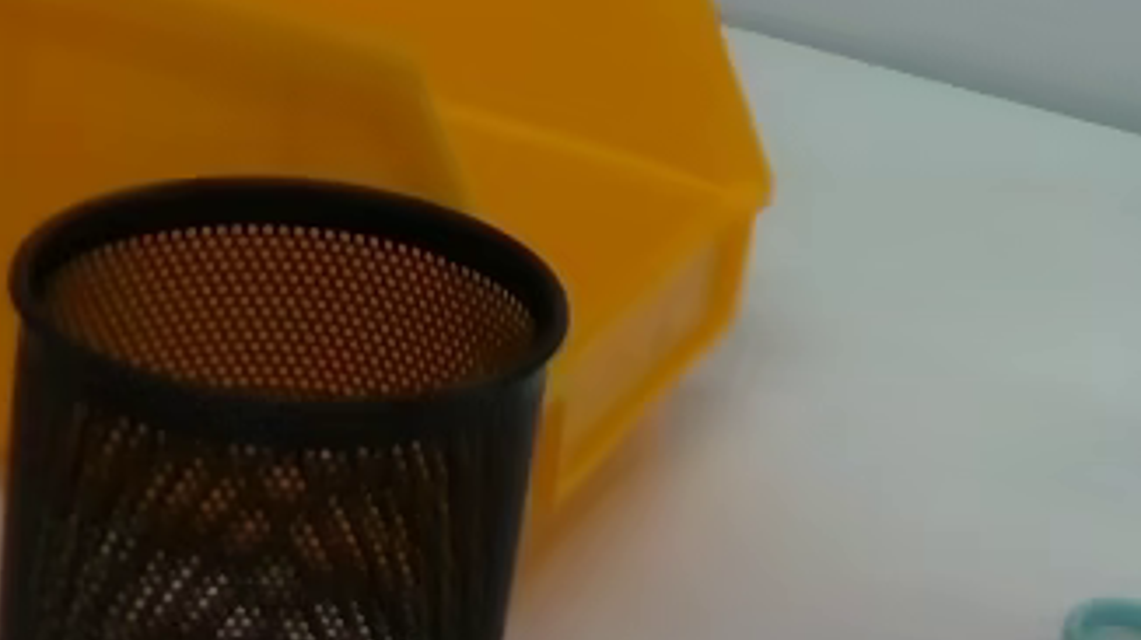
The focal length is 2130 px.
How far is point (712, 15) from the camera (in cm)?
51.9
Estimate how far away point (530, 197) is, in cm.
53.1
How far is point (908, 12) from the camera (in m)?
0.864
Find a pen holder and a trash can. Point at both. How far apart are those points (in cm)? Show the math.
Pen holder: at (253, 564), depth: about 30.5 cm
Trash can: at (201, 127), depth: about 41.1 cm
Offset across the image: about 7.4 cm
Depth offset = 41.1 - 30.5 = 10.6 cm
Straight-line distance = sqrt(offset across the image^2 + depth offset^2) = sqrt(7.4^2 + 10.6^2) = 12.9 cm
